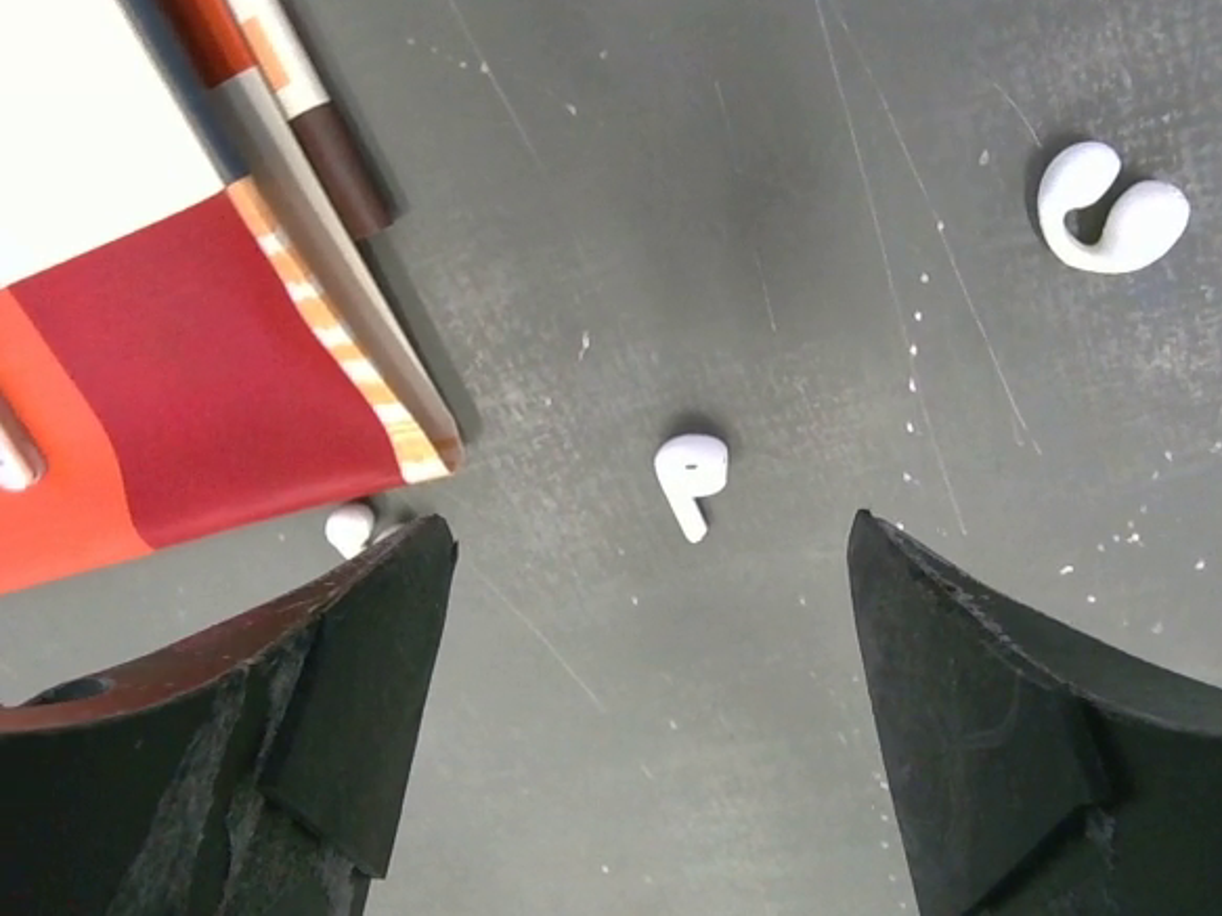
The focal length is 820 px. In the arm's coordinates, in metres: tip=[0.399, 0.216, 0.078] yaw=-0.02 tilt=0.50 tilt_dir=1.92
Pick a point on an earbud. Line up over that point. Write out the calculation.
Earbud: at (1147, 219)
Where the gripper would land: (700, 407)
Error right in the picture ≈ 0.089 m
Error up in the picture ≈ 0.052 m
Picture right, in the arm's axes = (cos(yaw), sin(yaw)) = (cos(-0.02), sin(-0.02)) = (1.000, -0.020)
Picture up, in the arm's axes = (-sin(yaw), cos(yaw)) = (0.020, 1.000)
Move = error right · picture right + error up · picture up = 0.089 · (1.000, -0.020) + 0.052 · (0.020, 1.000) = (0.090, 0.050) m
Target = tip + move = (0.399, 0.216) + (0.090, 0.050) = (0.489, 0.266) m
Length of the move = √(0.090² + 0.050²) = 0.103 m
Lined up before moving (within 0.02 m)? 0.103 ≥ 0.02, so no
